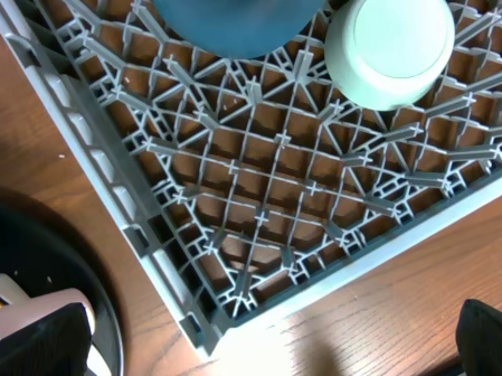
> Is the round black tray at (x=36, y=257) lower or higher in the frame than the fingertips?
The round black tray at (x=36, y=257) is higher in the frame.
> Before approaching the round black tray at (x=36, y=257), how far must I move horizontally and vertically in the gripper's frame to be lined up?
To line the gripper up with the round black tray at (x=36, y=257) in its own frame, it should move 0.273 metres left and 0.161 metres down.
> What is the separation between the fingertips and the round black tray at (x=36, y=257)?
The round black tray at (x=36, y=257) is 0.418 metres away.
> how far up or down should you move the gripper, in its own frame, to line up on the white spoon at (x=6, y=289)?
For the arm to point straight at the white spoon at (x=6, y=289), its up/down shift in the gripper's own frame is 0.192 metres down.
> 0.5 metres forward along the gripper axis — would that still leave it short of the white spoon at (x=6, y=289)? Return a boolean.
false
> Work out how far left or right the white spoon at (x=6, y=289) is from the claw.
Roughly 0.306 metres left for the white spoon at (x=6, y=289).
